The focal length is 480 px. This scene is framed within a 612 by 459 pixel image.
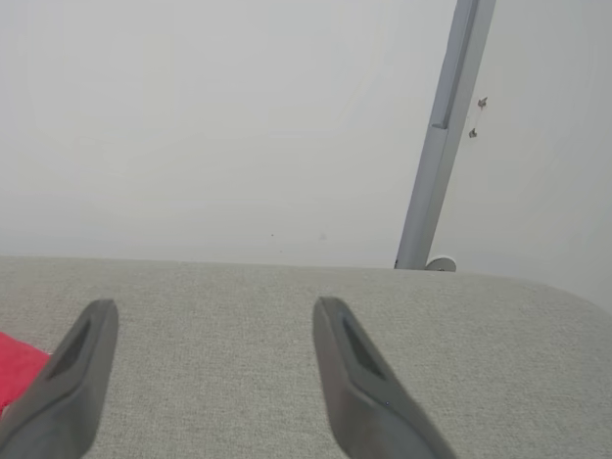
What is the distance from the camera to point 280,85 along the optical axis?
55.8 centimetres

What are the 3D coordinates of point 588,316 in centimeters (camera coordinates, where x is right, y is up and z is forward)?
(24.5, -7.7, 48.3)

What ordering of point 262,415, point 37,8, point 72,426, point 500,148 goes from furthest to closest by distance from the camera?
point 500,148 > point 37,8 > point 262,415 > point 72,426

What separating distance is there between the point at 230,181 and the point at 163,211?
9.5cm

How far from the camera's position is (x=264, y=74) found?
21.60 inches

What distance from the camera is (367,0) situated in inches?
20.98

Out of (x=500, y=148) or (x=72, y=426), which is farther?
(x=500, y=148)

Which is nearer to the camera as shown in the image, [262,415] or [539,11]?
[262,415]

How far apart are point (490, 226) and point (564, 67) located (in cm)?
22.6

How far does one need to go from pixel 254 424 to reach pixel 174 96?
38.9 cm

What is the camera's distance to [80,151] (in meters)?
0.546

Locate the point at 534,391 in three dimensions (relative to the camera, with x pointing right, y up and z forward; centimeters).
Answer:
(15.2, -11.1, 36.5)

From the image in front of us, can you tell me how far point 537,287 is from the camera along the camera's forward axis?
0.519 meters

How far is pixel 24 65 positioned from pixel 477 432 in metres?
0.544

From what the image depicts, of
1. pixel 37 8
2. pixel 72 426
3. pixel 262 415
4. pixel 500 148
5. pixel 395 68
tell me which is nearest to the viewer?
pixel 72 426

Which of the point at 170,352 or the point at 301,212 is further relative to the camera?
the point at 301,212

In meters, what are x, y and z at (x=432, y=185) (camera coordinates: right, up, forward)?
(0.165, 0.059, 0.701)

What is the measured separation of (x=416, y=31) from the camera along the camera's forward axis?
21.95 inches

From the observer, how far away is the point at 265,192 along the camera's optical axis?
24.15 inches

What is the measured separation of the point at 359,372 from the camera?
0.087 meters

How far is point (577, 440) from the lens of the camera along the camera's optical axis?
32.9cm

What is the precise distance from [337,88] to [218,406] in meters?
0.398

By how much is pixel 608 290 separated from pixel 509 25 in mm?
458
